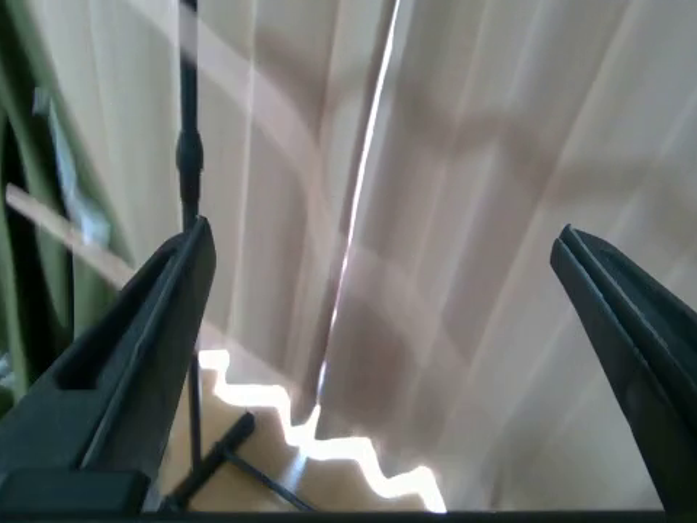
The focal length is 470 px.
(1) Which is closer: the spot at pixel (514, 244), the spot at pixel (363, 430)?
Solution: The spot at pixel (514, 244)
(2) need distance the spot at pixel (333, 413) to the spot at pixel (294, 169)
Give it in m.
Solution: 0.635 m
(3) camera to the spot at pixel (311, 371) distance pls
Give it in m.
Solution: 1.087 m
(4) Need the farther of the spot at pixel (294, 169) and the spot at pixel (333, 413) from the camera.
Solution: The spot at pixel (333, 413)
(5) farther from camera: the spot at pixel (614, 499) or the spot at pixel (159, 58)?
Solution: The spot at pixel (614, 499)
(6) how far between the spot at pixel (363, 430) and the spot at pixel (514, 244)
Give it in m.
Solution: 0.633 m
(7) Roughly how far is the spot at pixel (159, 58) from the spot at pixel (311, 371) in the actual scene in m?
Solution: 0.704 m
